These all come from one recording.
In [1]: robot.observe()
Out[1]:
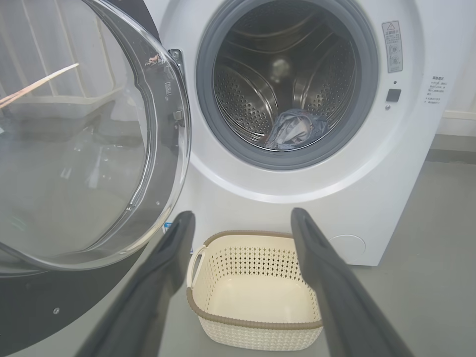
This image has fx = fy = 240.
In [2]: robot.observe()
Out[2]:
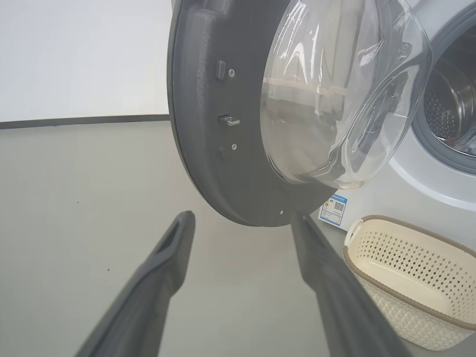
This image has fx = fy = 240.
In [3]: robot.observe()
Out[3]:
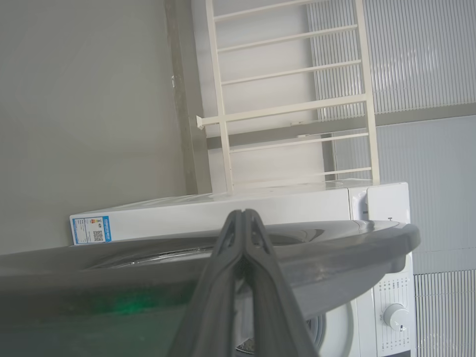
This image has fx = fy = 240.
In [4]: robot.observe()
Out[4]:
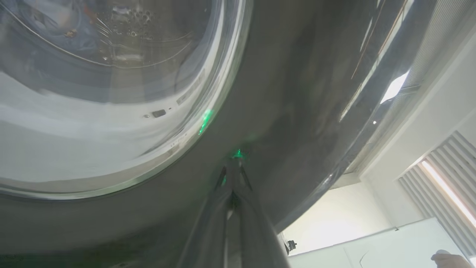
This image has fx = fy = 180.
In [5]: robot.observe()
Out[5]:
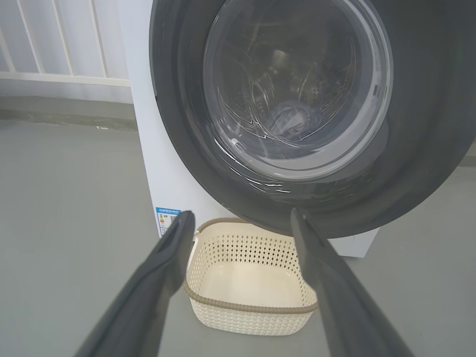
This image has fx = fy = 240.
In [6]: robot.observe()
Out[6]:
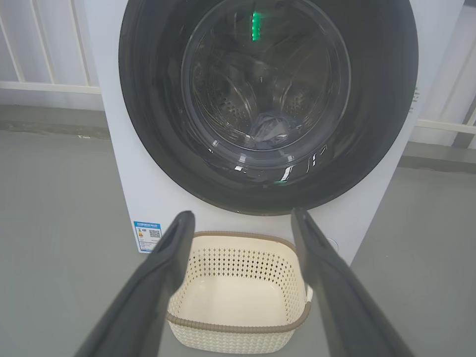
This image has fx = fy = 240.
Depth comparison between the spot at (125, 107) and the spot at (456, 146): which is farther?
the spot at (456, 146)

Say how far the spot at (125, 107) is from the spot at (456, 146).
63.1 inches

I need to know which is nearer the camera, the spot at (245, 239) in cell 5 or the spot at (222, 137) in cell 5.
the spot at (222, 137) in cell 5

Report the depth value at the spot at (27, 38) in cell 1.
7.7 inches

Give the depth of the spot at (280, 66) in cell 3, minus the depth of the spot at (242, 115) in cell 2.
35.7 inches

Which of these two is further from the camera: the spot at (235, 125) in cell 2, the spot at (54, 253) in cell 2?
the spot at (54, 253) in cell 2

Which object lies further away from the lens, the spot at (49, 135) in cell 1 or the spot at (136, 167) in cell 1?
the spot at (136, 167) in cell 1

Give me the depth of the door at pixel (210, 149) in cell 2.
9.4 inches

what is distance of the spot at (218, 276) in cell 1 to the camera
23.3 inches

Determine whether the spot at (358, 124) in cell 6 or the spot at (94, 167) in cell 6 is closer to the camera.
the spot at (358, 124) in cell 6

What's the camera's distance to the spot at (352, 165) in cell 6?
16.5 inches

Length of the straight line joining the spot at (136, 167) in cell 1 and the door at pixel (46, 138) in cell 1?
5.1 inches

